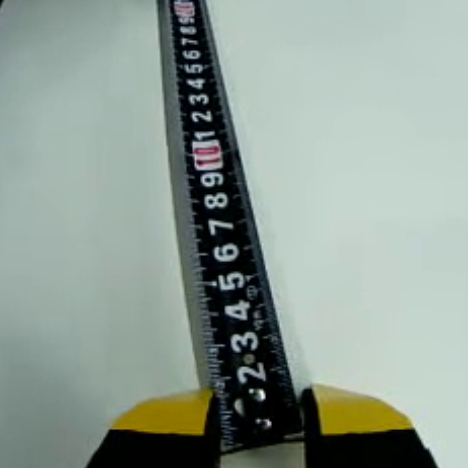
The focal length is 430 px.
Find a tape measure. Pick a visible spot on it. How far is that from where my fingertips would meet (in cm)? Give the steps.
Where the fingertips would meet: pixel (263, 386), depth ≈ 12.5 cm
Tape measure: pixel (225, 280), depth ≈ 14.2 cm
Ahead = object depth − fingertip depth = 14.2 − 12.5 = 1.7 cm
Right of the fingertips ≈ -1.2 cm
Down from the fingertips ≈ -3.2 cm
Straight-line distance = √(ahead² + right² + down²) = √(1.7² + (-1.2)² + (-3.2)²) = 3.8 cm
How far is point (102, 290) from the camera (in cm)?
14.8
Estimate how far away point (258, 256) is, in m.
0.147
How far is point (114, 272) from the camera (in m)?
0.151
